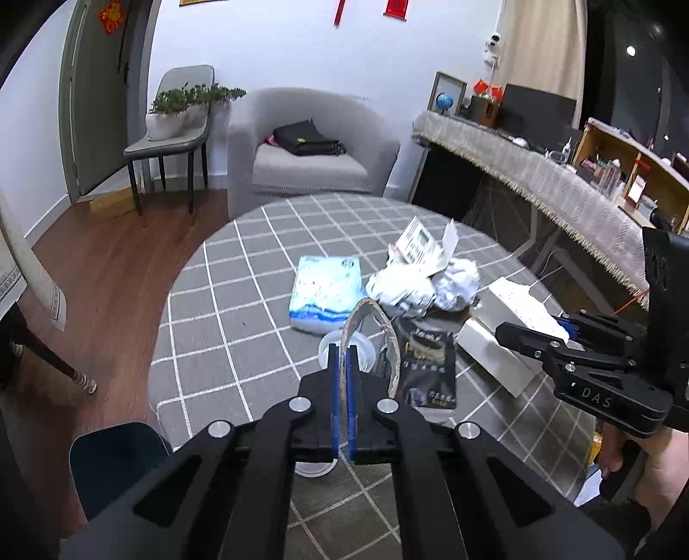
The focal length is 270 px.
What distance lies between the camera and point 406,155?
1610 millimetres

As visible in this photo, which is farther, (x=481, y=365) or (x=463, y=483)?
(x=481, y=365)

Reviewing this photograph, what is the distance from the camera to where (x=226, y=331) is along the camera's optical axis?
0.18 metres

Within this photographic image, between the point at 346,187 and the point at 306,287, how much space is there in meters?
0.95

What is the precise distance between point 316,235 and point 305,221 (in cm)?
3.5

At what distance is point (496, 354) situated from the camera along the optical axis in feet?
0.59

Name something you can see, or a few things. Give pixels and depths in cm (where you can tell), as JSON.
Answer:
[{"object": "cardboard tube", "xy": [370, 318]}, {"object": "blue tissue pack", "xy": [325, 288], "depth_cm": 21.1}, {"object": "round table", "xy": [224, 275], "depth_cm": 22.6}]

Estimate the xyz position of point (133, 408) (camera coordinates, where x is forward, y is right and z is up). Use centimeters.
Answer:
(50.2, -58.2, -34.1)

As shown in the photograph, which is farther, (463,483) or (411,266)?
(411,266)

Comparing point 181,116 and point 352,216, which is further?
point 181,116

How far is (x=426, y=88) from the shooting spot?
1285 mm

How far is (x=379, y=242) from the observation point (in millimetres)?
319

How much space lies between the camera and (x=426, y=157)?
135.4cm

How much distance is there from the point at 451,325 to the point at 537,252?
3.771ft

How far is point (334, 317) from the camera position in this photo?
19.6 centimetres

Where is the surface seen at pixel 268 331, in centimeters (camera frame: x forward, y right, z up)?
(19.3, -5.6, -3.4)

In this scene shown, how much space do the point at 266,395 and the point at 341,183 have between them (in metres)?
1.02

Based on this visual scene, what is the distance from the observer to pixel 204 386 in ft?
0.48
